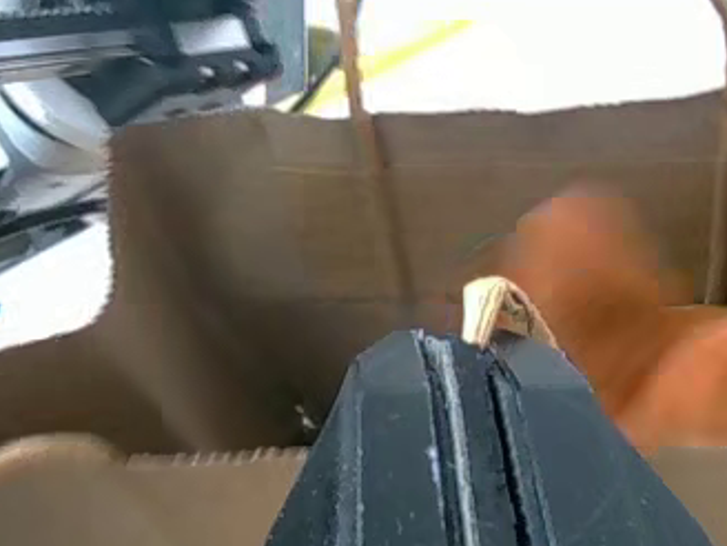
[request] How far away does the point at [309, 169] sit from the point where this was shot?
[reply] roughly 21.4 cm
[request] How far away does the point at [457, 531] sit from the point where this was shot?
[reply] roughly 6.2 cm
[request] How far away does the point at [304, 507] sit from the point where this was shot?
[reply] roughly 6.6 cm
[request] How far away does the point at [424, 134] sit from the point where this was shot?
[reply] roughly 21.2 cm
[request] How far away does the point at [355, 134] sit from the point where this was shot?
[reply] roughly 20.9 cm
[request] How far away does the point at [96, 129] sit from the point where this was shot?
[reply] roughly 22.9 cm
